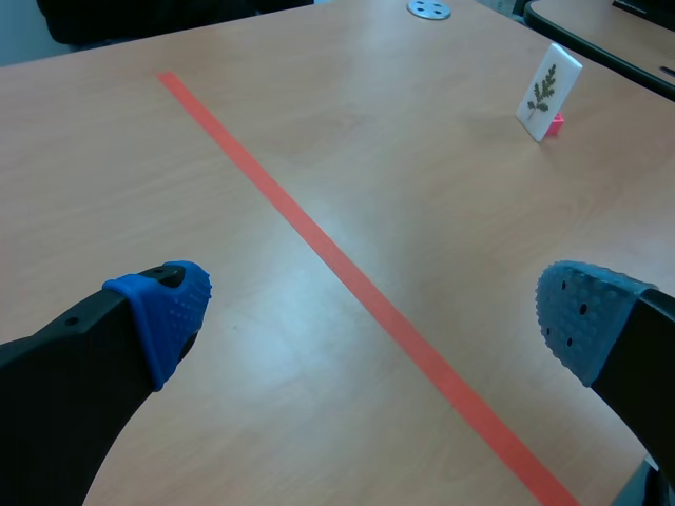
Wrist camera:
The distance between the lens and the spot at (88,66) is 455 millimetres.
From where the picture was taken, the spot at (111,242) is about 326 millimetres away.
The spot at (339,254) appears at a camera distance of 344 millimetres.
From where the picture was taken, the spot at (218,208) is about 358 millimetres away.
